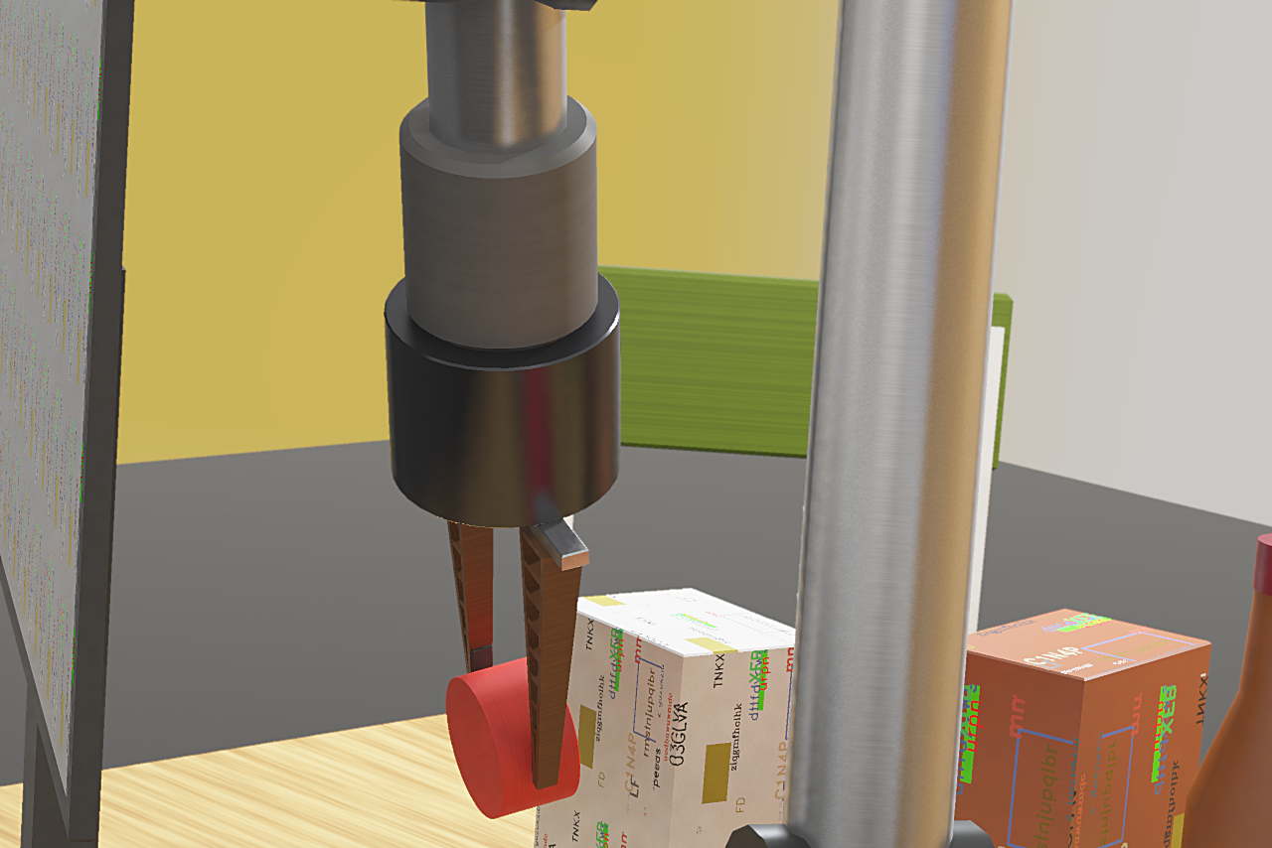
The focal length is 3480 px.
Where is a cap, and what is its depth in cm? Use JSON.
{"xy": [503, 741], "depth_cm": 116.6}
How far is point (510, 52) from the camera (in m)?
1.03
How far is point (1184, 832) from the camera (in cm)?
120.2
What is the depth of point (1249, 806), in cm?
117.6
